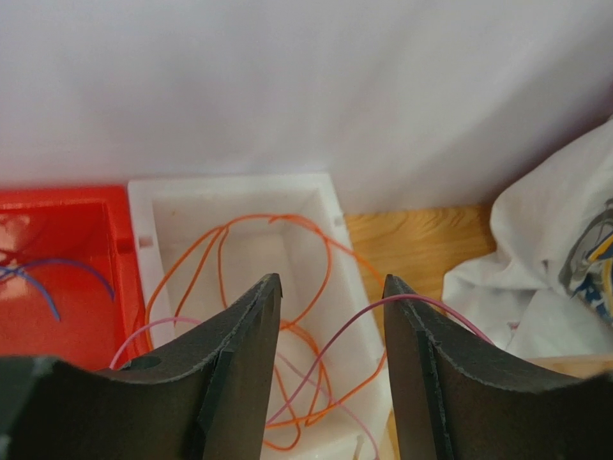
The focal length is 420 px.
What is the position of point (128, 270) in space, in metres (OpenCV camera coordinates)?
(-0.086, 0.020, 0.205)

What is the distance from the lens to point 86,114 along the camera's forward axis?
0.173m

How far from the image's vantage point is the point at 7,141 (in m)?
0.177

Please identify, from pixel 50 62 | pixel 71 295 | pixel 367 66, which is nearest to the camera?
pixel 50 62

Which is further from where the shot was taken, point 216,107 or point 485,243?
point 485,243

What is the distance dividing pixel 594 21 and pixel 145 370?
9.68 inches

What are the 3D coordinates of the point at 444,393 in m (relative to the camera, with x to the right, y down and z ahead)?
(0.022, 0.025, 0.063)

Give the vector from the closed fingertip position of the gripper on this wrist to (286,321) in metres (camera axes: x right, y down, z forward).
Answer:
(-0.023, 0.044, 0.146)

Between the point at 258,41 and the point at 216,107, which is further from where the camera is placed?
the point at 216,107

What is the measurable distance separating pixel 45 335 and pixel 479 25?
0.280m

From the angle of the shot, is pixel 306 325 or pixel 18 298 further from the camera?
pixel 306 325

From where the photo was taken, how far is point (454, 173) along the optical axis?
0.330 m

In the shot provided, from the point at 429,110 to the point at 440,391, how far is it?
19.9 centimetres

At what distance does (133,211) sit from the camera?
21.5cm

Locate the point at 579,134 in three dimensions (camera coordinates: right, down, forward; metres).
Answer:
(0.221, -0.077, 0.320)

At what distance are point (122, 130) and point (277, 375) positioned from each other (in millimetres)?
179

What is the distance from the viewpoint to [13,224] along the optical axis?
0.210 meters

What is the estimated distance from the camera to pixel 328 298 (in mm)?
273

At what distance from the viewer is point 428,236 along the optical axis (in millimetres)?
379

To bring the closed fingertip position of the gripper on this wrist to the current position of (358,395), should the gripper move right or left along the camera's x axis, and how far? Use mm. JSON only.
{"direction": "right", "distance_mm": 23}

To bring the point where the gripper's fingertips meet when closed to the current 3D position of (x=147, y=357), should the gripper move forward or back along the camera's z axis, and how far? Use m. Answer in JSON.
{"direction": "back", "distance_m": 0.071}

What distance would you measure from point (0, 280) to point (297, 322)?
18.0 cm

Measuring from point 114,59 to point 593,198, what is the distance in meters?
0.265

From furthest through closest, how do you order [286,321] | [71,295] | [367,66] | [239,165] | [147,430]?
[286,321], [71,295], [239,165], [367,66], [147,430]

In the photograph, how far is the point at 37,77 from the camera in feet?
0.497

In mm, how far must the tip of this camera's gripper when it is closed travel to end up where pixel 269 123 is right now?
99

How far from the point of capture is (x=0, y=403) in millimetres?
32
